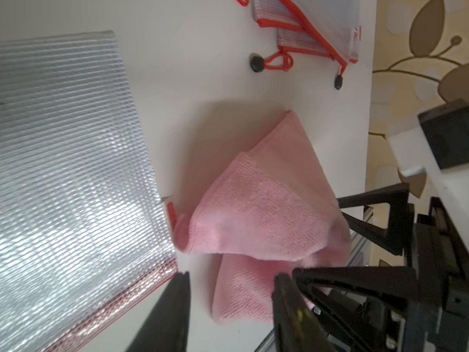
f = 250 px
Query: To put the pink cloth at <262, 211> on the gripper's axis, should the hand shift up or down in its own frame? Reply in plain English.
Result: Go down.
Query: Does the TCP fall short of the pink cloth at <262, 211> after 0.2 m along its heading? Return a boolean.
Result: false
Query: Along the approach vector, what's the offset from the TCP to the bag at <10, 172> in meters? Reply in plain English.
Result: About 0.047 m along the axis.
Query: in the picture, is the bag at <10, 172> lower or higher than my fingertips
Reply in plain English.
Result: The bag at <10, 172> is higher in the picture.
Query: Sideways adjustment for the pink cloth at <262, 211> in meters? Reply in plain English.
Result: It comes to 0.023 m right.
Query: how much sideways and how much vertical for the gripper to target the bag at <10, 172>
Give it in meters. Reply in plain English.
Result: It needs 0.115 m left and 0.017 m up.
